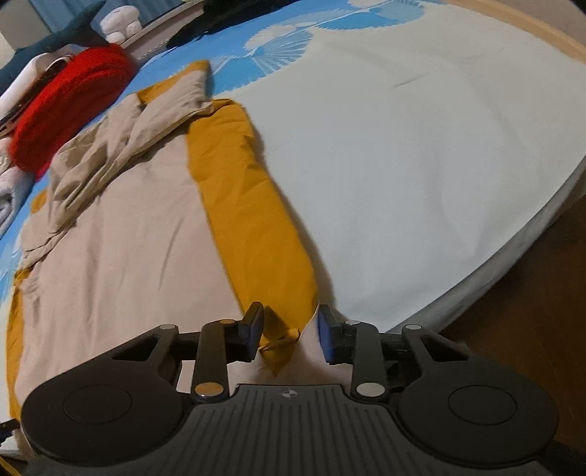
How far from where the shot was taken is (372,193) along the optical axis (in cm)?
20.7

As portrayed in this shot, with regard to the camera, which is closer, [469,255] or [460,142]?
[469,255]

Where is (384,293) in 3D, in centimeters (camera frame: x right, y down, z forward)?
(6.0, 3.0, 16.7)

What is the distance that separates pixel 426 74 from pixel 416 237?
0.240 meters

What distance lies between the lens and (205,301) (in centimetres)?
19.6

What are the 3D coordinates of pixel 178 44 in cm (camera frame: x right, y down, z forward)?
(-46.2, -82.3, 82.6)

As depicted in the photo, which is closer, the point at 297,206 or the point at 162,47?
the point at 297,206

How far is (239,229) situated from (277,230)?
3.2 centimetres

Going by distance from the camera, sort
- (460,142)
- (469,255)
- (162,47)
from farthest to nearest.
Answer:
1. (162,47)
2. (460,142)
3. (469,255)

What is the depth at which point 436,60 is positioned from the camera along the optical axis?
0.897 ft

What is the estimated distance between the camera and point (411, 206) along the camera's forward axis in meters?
0.190

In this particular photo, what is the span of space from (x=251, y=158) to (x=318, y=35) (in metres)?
0.378

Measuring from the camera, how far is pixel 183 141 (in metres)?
0.346

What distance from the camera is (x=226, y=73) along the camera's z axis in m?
0.442

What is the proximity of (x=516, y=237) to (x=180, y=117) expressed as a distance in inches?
16.21

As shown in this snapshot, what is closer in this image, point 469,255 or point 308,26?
point 469,255

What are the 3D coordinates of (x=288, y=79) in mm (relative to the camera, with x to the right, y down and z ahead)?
(-4, -242, 347)

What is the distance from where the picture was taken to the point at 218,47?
0.583m

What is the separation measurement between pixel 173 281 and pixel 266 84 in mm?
312

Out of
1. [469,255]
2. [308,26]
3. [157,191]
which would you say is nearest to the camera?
[469,255]

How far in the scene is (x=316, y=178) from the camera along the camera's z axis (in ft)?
0.767

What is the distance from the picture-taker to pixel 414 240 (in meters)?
0.176

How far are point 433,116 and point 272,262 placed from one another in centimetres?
21.3
